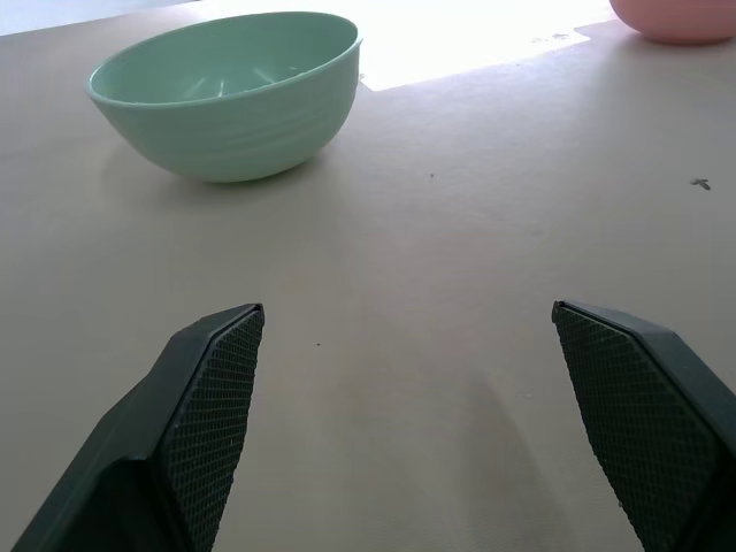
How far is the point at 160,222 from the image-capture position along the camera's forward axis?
21.0 cm

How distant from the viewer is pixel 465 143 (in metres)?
0.240

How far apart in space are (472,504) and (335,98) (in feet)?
0.557

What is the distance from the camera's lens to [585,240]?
6.80 inches

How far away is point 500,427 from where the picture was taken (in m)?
0.120

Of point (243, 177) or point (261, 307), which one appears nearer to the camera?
point (261, 307)

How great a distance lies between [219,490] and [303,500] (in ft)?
0.124

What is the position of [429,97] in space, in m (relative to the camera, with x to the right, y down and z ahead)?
(0.038, -0.115, 0.288)

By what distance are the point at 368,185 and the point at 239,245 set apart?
0.068 meters

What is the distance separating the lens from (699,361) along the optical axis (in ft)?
0.226

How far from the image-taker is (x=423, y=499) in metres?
0.108

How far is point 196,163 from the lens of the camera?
0.200 m

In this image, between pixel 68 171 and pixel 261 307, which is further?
pixel 68 171

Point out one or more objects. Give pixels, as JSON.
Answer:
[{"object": "green bowl", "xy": [227, 93]}]

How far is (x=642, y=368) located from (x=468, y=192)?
14.4 centimetres

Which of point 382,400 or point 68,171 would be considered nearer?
point 382,400

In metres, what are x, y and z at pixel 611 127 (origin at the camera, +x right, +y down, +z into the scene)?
(0.127, -0.080, 0.237)

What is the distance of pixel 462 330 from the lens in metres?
0.146
